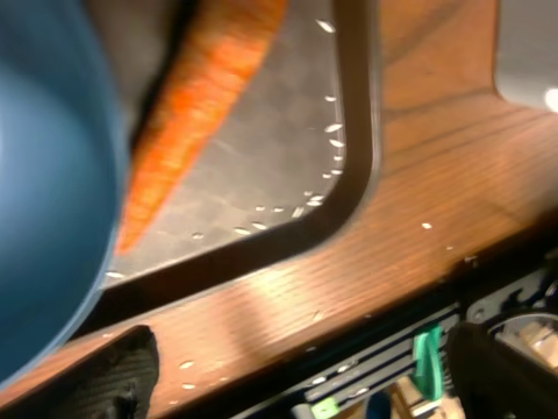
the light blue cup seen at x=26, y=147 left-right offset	9.7 cm left
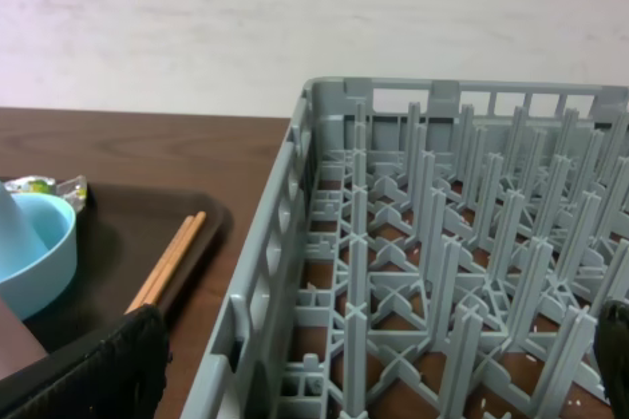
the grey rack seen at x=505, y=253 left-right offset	9.8 cm right
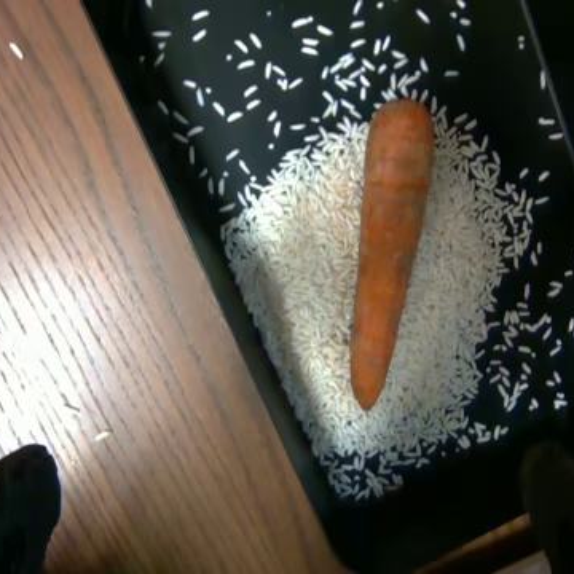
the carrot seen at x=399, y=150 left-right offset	4.4 cm right
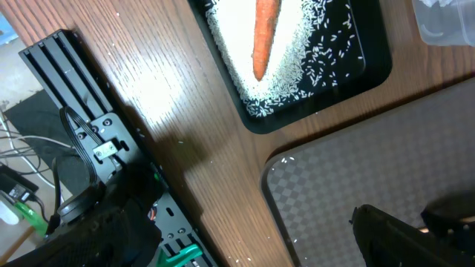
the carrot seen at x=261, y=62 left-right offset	2.7 cm right
